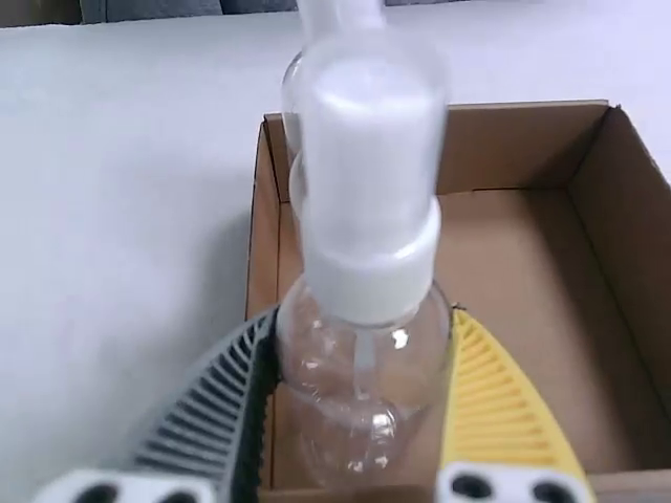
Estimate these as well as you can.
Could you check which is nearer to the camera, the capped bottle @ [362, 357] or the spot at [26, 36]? That would be the capped bottle @ [362, 357].
